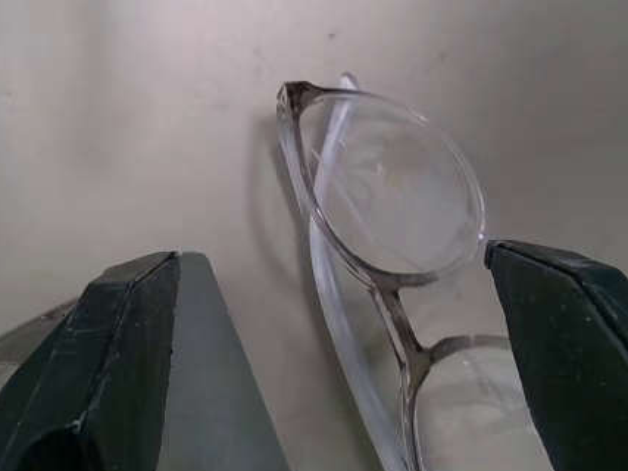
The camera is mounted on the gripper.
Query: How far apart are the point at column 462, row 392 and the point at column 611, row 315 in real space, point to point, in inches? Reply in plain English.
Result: approx 2.4 inches
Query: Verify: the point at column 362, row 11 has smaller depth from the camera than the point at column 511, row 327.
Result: no
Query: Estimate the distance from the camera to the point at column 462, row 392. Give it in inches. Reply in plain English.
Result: About 5.1 inches.
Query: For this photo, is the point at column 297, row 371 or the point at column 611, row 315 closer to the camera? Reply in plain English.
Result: It looks like the point at column 611, row 315 is nearer.
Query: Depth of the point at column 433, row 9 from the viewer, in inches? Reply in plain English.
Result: 5.8 inches from the camera.
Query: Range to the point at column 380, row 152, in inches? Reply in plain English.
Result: The camera is 5.6 inches from the point at column 380, row 152.
